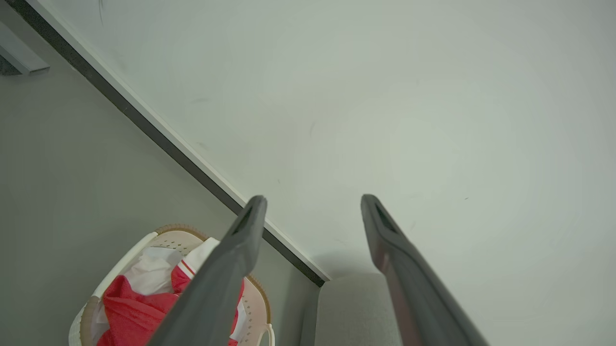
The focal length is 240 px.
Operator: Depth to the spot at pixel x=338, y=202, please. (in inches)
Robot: 27.4 in
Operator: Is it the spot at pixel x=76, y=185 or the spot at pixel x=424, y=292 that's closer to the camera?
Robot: The spot at pixel x=424, y=292
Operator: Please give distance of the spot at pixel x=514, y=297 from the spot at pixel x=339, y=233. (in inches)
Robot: 29.8 in
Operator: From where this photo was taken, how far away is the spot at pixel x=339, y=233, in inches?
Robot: 30.3 in
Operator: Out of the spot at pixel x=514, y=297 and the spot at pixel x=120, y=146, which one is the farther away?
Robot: The spot at pixel x=514, y=297
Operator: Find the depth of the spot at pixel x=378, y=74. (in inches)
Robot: 19.4 in
